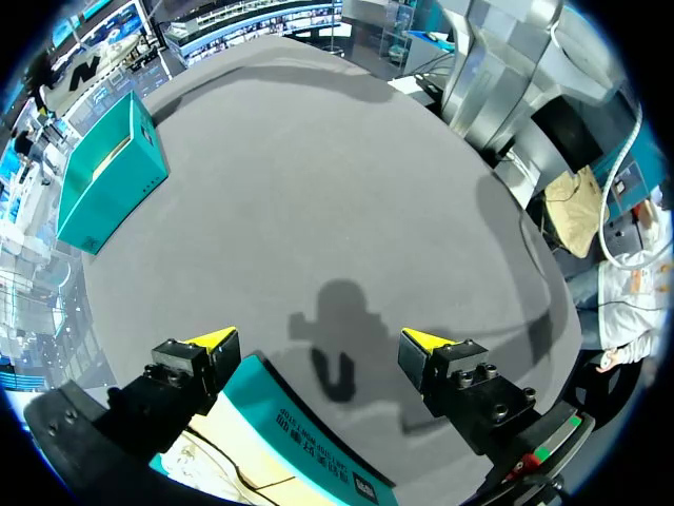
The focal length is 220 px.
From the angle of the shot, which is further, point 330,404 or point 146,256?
point 146,256

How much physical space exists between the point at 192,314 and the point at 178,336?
0.167ft

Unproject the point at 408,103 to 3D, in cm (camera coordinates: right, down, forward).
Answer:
(19.6, -37.5, 44.8)

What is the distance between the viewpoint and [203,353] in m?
0.066

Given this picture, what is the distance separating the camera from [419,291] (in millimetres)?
324

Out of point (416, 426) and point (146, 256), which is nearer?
point (416, 426)

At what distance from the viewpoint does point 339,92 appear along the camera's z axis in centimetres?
45.0

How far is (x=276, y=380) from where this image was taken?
0.922ft

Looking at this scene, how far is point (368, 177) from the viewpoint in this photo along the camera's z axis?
1.235ft

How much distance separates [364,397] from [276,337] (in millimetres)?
160

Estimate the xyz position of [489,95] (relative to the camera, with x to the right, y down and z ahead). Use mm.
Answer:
(508, -503, 438)

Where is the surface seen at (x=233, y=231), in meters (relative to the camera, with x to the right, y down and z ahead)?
(-0.160, -0.035, 0.342)

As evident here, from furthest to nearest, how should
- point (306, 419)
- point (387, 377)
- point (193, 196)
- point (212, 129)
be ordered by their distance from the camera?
point (212, 129) → point (193, 196) → point (387, 377) → point (306, 419)

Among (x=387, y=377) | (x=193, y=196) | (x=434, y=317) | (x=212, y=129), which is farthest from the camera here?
(x=212, y=129)

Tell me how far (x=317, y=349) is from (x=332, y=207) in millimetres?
221

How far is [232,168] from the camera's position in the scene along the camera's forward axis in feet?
1.239

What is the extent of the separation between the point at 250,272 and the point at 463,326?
35.6 centimetres

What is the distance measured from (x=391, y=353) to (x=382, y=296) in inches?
3.45

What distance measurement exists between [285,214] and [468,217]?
333 millimetres

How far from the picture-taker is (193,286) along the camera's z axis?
31.4 cm

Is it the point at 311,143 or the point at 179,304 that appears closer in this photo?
the point at 179,304

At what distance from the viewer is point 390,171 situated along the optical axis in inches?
15.05

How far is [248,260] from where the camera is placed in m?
0.330
